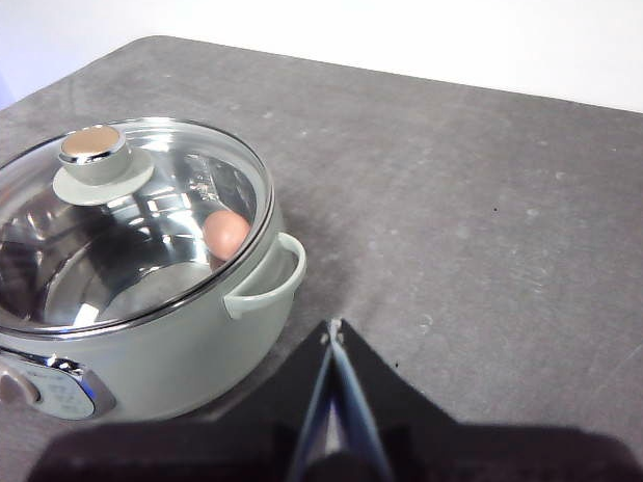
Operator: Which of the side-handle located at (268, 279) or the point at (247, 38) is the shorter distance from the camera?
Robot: the side-handle located at (268, 279)
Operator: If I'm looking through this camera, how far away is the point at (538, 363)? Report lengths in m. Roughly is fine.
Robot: 0.39 m
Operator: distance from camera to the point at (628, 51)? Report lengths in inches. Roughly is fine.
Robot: 24 in
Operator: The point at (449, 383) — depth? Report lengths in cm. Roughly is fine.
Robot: 39 cm
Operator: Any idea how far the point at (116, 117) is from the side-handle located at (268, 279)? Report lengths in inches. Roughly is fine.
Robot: 21 in
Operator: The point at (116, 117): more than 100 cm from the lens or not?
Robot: nope
